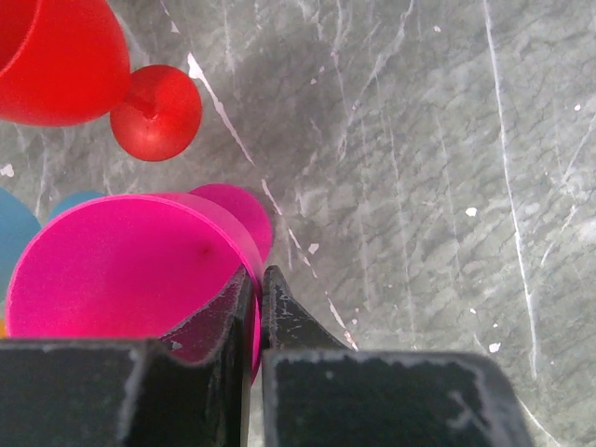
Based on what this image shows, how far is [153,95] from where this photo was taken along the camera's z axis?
0.301 meters

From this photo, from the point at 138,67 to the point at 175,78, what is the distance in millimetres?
34

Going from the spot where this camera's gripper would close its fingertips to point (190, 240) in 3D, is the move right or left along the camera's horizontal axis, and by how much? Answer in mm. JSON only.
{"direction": "left", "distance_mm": 40}

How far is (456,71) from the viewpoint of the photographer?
0.286 metres

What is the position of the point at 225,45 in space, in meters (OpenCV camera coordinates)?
(-0.055, -0.135, 0.301)

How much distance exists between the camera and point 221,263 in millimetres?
208

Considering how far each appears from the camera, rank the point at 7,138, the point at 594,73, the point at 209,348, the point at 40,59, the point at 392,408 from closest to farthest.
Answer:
the point at 392,408, the point at 209,348, the point at 40,59, the point at 594,73, the point at 7,138

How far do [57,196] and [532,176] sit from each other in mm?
356

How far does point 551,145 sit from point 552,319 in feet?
0.387

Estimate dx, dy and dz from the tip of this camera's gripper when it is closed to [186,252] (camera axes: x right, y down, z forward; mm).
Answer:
(-42, -4, 49)

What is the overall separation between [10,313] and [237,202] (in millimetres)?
167

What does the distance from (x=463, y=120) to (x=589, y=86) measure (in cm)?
8.4

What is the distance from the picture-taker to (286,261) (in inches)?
11.64

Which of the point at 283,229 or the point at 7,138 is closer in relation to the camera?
the point at 283,229

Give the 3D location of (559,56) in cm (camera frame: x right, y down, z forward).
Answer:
(17.7, -11.3, 27.9)

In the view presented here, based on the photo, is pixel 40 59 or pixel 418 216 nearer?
pixel 40 59

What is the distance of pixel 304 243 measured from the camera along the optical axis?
0.295 meters

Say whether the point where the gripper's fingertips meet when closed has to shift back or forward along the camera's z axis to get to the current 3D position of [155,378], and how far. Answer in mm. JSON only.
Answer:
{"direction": "back", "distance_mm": 112}

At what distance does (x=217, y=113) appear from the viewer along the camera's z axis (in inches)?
11.88

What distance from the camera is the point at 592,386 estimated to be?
10.84 inches

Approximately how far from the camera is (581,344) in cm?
27.6

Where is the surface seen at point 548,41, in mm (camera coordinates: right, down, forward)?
(170, -124, 280)

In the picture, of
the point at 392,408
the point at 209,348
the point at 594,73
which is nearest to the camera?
the point at 392,408

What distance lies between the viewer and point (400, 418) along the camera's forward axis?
31 mm

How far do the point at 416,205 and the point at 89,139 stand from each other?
256 mm

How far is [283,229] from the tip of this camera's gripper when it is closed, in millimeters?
148

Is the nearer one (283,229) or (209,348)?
(209,348)
